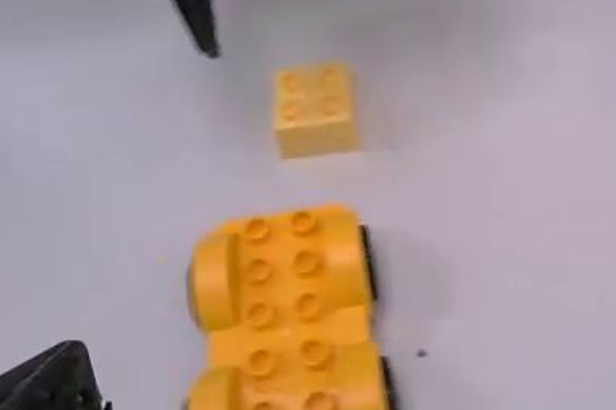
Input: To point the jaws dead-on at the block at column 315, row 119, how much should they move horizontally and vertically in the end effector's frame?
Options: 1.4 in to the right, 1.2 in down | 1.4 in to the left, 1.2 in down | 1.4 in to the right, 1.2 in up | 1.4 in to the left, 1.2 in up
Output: 1.4 in to the left, 1.2 in down
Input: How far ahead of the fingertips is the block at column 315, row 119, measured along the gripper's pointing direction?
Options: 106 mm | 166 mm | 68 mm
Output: 166 mm
